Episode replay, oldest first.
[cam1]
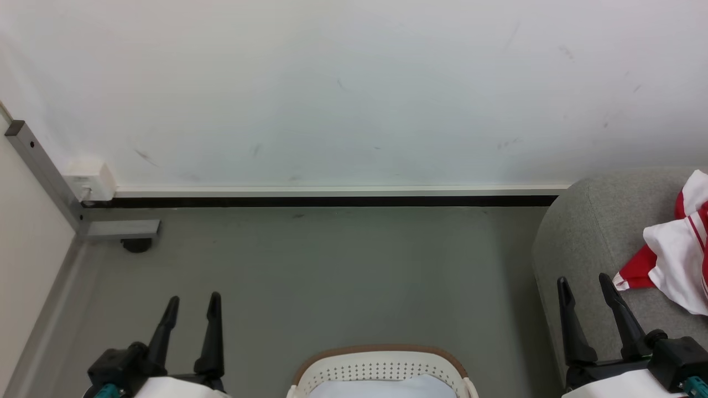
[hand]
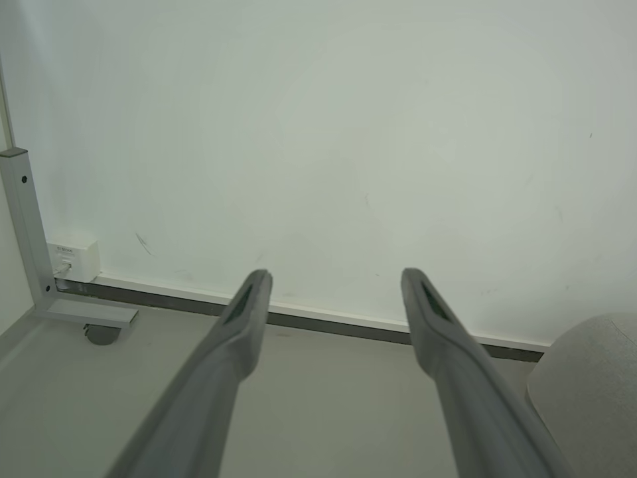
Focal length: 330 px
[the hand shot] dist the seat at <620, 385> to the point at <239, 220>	73.3 cm.
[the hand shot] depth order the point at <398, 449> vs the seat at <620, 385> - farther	The point at <398, 449>.
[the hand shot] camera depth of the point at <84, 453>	49.1 cm.
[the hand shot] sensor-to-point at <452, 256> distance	74.1 cm.
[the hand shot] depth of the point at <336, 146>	63.8 cm.
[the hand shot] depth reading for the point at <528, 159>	64.1 cm.
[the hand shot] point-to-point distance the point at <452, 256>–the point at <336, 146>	36.8 cm.
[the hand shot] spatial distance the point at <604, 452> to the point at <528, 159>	52.7 cm.
